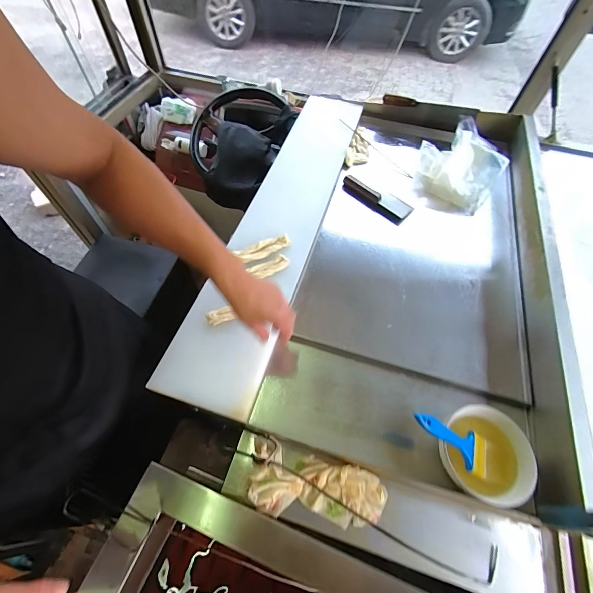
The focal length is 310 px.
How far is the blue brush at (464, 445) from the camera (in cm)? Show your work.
Edge pixels: (417, 413), (485, 478)
Actual span across the line of sight ≈ 13.8 cm
Apparent span = √((485 - 417)² + (478 - 413)²) = 94 px
Depth = focal length · actual span / apparent span = 310 · 13.8 / 94 = 45.5 cm
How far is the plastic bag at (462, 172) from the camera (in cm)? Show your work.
Edge pixels: (472, 117), (424, 192)
Actual span across the line of sight ≈ 24.2 cm
Apparent span = √((472 - 424)² + (192 - 117)²) = 89 px
Depth = focal length · actual span / apparent span = 310 · 24.2 / 89 = 84.3 cm
